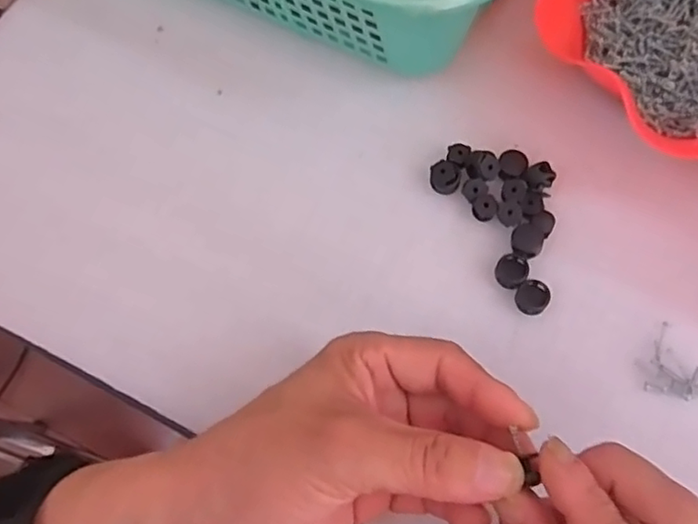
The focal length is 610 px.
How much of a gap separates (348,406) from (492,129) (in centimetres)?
19.3

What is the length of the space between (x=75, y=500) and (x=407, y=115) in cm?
24.3

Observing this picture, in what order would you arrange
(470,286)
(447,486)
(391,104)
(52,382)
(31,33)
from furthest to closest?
1. (52,382)
2. (31,33)
3. (391,104)
4. (470,286)
5. (447,486)

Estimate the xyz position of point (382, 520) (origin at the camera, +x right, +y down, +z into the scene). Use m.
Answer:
(0.018, 0.120, 0.292)

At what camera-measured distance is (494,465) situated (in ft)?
0.694

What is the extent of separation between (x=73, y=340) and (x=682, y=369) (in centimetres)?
31.4

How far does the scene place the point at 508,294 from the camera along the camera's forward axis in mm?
314

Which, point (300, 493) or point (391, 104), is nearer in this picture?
point (300, 493)

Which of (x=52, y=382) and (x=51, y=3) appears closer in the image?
(x=51, y=3)

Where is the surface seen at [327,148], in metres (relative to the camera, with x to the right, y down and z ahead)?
(-0.010, -0.067, 0.357)

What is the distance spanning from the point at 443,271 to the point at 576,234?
0.076 m

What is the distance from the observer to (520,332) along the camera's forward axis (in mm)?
309

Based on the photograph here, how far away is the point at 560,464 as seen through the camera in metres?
0.204

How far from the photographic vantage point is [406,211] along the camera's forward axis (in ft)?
1.103

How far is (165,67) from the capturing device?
15.20 inches

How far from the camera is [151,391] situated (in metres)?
0.328

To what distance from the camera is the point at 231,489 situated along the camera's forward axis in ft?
0.716

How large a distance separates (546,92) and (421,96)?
0.075 meters

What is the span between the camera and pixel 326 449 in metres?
0.212

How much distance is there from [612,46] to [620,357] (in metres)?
0.177

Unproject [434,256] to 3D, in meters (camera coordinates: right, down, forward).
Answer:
(0.048, -0.003, 0.327)

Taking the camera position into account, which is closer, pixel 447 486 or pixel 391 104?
pixel 447 486

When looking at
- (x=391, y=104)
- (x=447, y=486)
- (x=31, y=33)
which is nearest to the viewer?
(x=447, y=486)
